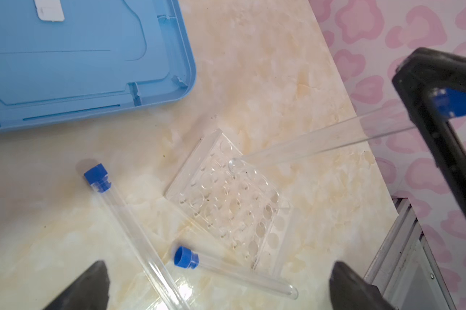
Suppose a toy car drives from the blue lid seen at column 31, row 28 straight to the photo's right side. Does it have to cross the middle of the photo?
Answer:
yes
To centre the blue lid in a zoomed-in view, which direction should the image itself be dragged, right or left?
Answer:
right
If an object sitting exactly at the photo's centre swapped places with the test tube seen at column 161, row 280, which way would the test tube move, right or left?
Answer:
right
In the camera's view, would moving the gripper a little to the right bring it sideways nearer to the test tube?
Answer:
no
